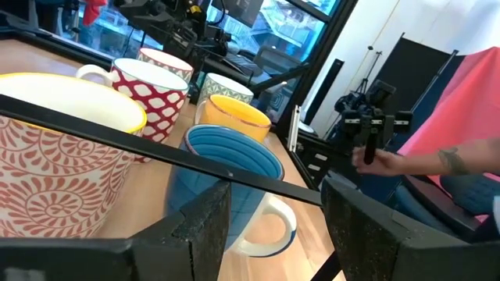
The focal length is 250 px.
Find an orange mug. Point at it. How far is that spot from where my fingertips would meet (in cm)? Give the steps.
Where the fingertips would meet: pixel (275, 187), depth ≈ 11.0 cm
Orange mug: pixel (230, 119), depth ≈ 28.4 cm
Forward = object depth - fingertip depth = 28.4 - 11.0 = 17.4 cm
Right of the fingertips ≈ -3.5 cm
Down from the fingertips ≈ -4.5 cm
Distance = √(forward² + right² + down²) = √(17.4² + (-3.5)² + (-4.5)²) = 18.3 cm
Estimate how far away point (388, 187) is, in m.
2.405
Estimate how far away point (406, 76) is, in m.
2.146
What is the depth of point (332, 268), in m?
0.144
